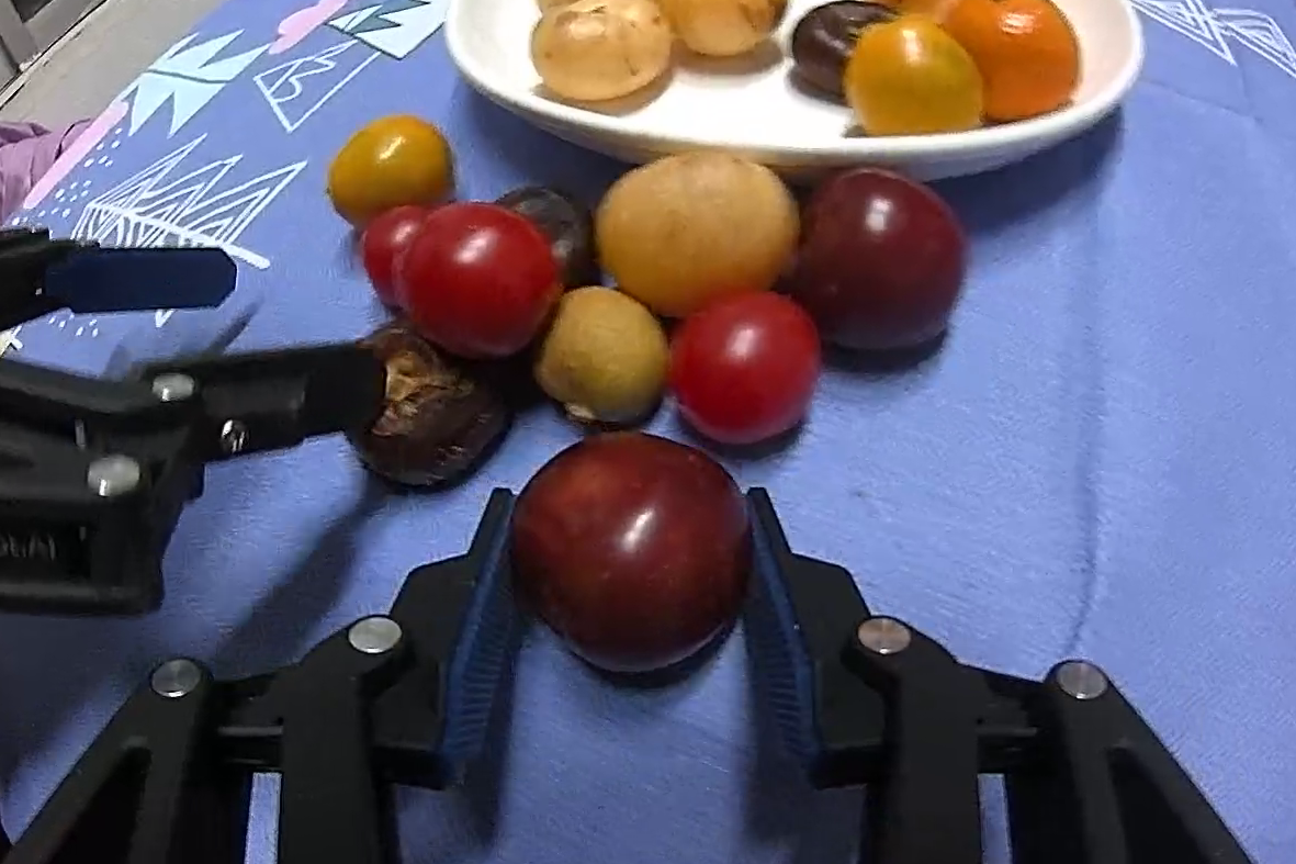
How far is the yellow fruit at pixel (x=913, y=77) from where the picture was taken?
15.0 cm.
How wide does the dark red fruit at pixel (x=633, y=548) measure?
3.9 cm.
